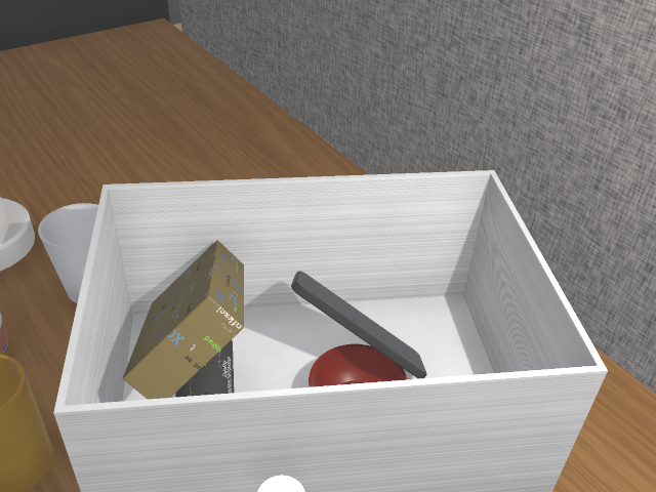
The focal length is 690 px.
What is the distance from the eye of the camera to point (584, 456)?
24.88 inches

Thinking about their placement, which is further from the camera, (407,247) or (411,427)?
(407,247)

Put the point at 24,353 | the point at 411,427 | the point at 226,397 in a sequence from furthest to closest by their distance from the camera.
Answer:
the point at 24,353 → the point at 411,427 → the point at 226,397

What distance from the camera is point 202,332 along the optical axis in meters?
0.52

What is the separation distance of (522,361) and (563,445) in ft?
0.32

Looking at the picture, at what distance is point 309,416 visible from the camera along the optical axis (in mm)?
479

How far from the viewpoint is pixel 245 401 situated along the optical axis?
0.46 meters

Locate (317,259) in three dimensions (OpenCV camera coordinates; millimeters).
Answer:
(-11, 15, 726)

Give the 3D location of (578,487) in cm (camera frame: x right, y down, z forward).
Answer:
(22.2, 21.4, 60.7)

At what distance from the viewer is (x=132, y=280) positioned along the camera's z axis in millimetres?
712

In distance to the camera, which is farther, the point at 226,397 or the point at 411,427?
the point at 411,427

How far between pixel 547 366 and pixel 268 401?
25.1 cm

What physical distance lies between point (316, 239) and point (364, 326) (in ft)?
0.36

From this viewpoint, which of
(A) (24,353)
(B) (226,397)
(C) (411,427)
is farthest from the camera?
(A) (24,353)

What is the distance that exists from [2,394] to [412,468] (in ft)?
1.15

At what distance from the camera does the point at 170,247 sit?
691 millimetres

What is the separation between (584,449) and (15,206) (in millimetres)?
688

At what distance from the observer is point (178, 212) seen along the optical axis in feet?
2.18

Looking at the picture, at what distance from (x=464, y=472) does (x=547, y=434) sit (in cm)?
7.3

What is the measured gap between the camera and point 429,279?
2.513ft

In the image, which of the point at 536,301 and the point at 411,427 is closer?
the point at 411,427

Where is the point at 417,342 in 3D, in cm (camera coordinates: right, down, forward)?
(9.5, 10.3, 72.9)

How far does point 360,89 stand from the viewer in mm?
1003
